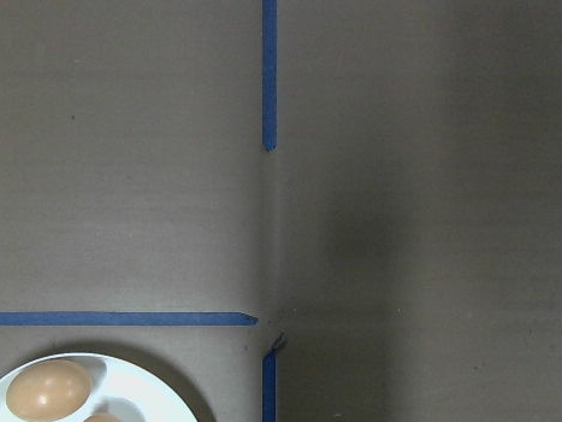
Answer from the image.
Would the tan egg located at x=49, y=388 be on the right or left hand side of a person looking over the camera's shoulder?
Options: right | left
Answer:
left
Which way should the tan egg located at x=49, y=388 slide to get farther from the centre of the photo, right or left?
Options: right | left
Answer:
left
